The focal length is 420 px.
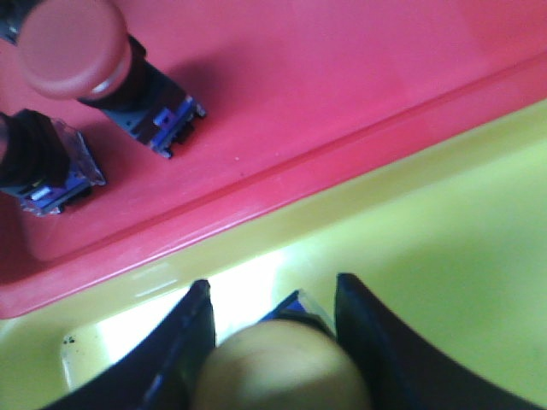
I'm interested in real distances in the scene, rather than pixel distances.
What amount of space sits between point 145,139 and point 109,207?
48 mm

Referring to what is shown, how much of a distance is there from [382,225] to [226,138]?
84mm

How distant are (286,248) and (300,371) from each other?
0.352 ft

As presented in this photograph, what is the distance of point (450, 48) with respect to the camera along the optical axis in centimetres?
19.7

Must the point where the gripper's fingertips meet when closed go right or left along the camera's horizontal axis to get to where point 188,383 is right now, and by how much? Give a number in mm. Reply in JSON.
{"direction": "left", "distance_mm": 19}

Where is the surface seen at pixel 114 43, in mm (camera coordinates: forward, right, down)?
(137, -50, -49)

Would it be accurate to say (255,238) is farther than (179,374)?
Yes

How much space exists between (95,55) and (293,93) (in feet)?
0.315

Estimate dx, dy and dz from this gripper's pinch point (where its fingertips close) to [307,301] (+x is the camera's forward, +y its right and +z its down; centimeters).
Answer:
(5.9, 1.2, 1.2)

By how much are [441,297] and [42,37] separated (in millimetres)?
181

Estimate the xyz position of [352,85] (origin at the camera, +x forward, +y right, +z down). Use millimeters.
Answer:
(200, 39, -52)

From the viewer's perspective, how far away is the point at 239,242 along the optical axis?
0.180 metres

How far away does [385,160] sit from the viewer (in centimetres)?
16.4

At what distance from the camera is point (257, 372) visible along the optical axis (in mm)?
87

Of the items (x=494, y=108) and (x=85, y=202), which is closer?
(x=494, y=108)

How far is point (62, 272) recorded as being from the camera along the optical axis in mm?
175

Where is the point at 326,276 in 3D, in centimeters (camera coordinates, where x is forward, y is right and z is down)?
(18.9, 2.5, 3.6)

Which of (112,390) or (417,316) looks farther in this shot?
(417,316)

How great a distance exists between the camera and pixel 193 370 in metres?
0.086

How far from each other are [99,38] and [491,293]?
0.178 meters

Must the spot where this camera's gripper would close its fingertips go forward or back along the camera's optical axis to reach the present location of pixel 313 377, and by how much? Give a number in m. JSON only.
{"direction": "back", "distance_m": 0.031}

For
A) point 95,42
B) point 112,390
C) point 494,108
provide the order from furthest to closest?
point 494,108 → point 95,42 → point 112,390

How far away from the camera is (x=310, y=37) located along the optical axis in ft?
0.681

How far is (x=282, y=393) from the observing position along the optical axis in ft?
0.278

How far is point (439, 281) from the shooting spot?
18.2cm

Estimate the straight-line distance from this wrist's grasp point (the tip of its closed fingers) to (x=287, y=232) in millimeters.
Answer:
71

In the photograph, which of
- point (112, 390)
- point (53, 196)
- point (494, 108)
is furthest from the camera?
point (53, 196)
